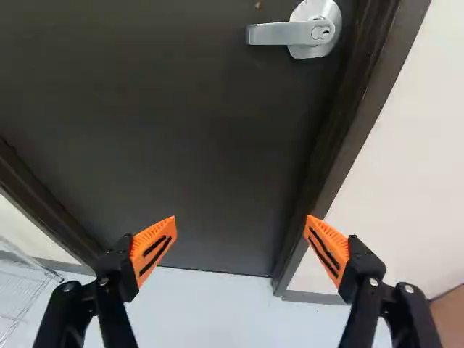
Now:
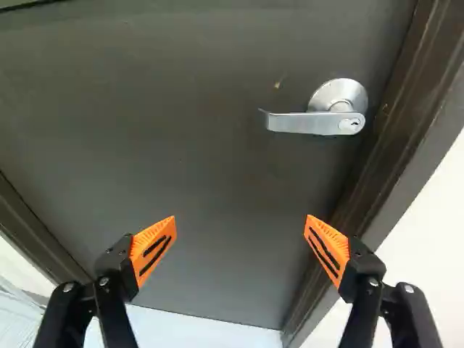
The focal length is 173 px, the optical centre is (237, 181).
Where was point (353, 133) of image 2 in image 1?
[325, 43]
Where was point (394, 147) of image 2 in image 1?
[364, 60]
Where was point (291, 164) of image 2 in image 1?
[273, 96]
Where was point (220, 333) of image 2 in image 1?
[214, 283]
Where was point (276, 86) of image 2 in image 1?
[256, 6]
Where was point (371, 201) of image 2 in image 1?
[344, 121]
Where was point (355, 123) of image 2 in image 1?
[326, 32]
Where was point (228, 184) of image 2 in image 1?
[215, 121]
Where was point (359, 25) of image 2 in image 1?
out of view
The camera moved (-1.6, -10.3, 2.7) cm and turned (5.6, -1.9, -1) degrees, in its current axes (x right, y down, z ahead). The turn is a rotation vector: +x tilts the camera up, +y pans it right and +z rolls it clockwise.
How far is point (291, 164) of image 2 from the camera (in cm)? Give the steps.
Same point in image 1: (273, 96)
Lens distortion: small
Without the rotation = (273, 96) rotated by (-5.6, 1.9, 1) degrees = (279, 116)
Disparity in y = 116 - 164 = -48 px
Pixels from centre = 116 - 181 = -65 px
Depth = (focal length * move down - pixels from centre * move ahead) / disparity = (173 * (-10.3) - (-65) * 2.7) / (-48) = (-1781.9 - (-175.5)) / (-48) = -1606.4 / (-48) = 33.5 cm
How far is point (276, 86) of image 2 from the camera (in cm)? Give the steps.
Same point in image 1: (256, 6)
Lens distortion: too large to triangulate
Depth ~ 26.0 cm
